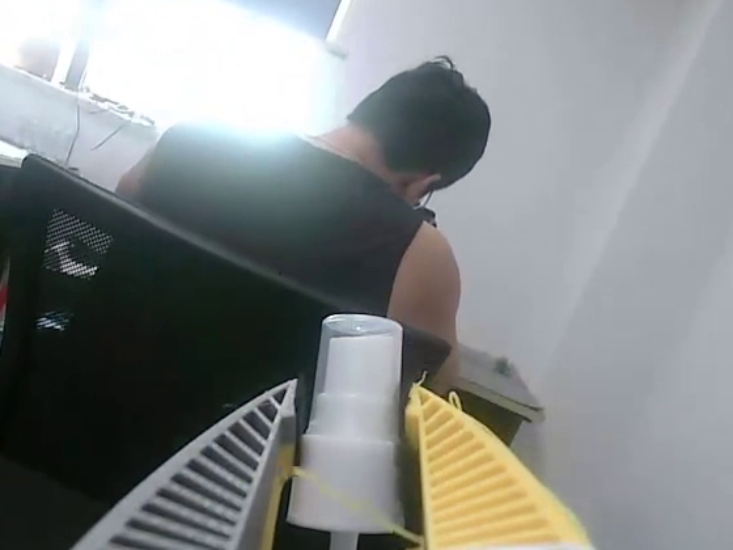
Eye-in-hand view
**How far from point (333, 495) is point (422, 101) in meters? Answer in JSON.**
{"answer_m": 0.75}

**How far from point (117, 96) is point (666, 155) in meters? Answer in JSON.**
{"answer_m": 1.71}

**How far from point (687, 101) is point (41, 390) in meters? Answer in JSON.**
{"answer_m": 1.69}

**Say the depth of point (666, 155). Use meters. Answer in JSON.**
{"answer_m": 1.64}

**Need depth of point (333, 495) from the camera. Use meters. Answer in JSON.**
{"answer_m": 0.11}

